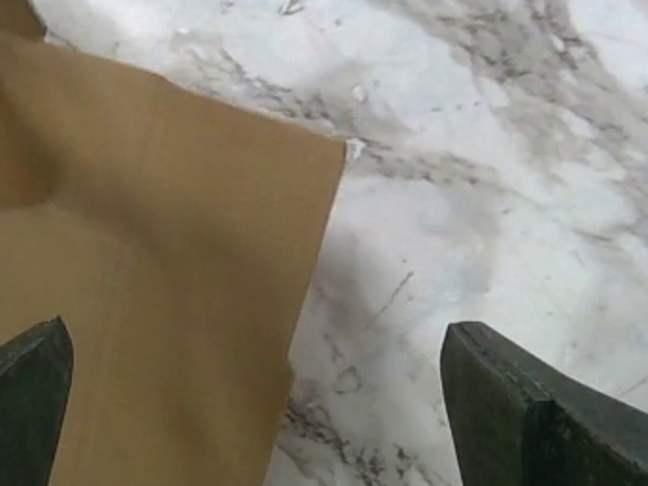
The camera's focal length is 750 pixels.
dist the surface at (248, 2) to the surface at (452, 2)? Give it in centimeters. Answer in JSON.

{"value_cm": 7.4}

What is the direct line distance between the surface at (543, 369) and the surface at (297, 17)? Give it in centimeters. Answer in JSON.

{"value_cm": 19.1}

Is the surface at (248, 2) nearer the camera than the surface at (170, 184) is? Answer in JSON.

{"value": false}

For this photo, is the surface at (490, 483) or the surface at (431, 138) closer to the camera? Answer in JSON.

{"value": "surface at (490, 483)"}

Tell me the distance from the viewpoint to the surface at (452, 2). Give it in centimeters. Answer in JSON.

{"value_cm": 26.9}

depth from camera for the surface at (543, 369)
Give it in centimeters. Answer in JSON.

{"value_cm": 11.5}

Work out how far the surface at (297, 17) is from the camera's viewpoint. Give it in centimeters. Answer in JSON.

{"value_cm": 27.1}

